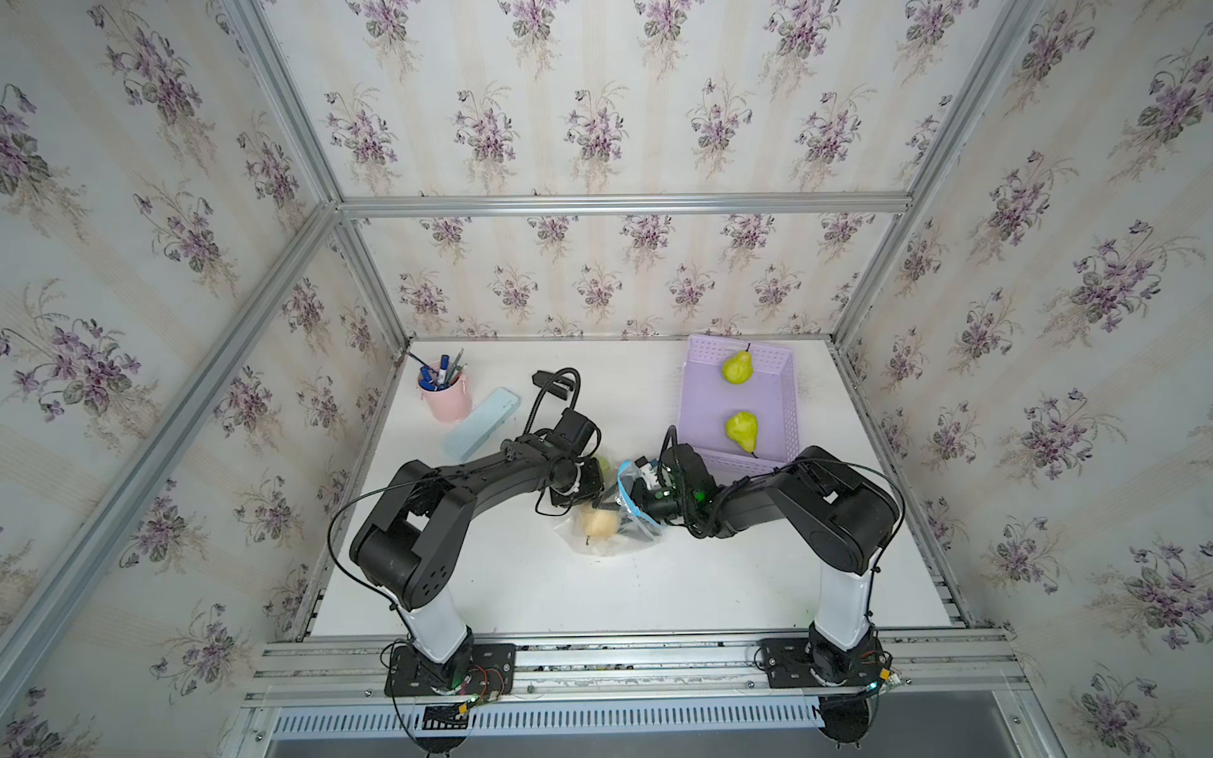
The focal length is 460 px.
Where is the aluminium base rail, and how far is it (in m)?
(700, 690), 0.733 m
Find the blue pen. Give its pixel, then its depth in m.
(445, 359), 1.016 m
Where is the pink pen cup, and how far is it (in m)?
(451, 403), 1.057 m
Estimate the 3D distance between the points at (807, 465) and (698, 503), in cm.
23.5
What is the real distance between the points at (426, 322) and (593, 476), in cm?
68.2
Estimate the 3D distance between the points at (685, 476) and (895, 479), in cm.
57.1
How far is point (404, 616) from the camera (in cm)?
53.8
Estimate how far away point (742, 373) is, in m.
1.091
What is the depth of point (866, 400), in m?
1.170
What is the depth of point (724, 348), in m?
1.138
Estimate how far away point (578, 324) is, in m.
1.233
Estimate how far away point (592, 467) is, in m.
0.840
